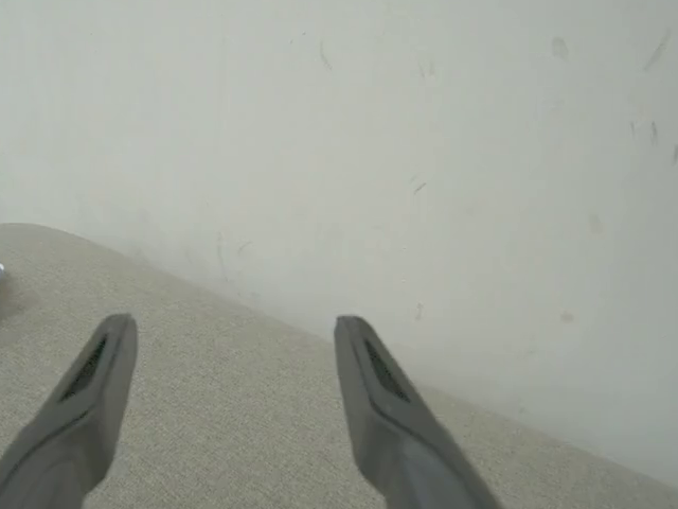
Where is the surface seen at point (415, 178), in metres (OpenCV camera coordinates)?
(0.070, -0.071, 0.520)

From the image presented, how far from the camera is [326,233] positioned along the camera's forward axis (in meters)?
0.59

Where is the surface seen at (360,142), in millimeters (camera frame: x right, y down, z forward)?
(20, -110, 533)

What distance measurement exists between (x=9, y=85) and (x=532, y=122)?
2.487ft

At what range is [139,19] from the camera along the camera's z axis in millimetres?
605

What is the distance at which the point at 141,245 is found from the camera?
0.74 meters

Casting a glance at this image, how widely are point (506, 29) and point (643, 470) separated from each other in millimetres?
403

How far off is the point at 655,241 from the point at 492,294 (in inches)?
5.26

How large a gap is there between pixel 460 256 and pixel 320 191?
0.515 ft

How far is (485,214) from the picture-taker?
50.2cm

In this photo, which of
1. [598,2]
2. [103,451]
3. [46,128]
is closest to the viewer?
[103,451]

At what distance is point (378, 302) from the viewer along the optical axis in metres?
0.58

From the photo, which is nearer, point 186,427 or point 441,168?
point 186,427

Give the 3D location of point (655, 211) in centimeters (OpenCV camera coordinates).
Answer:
(23.7, -3.2, 44.5)

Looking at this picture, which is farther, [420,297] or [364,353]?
[420,297]

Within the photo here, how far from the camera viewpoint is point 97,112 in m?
0.69

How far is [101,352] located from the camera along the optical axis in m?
0.09

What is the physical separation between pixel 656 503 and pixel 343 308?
32.4 centimetres

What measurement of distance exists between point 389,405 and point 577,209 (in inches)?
16.85

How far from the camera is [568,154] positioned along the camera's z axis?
0.46m

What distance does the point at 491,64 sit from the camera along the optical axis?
1.505 ft

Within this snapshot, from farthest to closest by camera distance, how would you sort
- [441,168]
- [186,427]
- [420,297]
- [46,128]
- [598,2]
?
1. [46,128]
2. [420,297]
3. [441,168]
4. [598,2]
5. [186,427]

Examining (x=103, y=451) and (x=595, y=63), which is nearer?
(x=103, y=451)
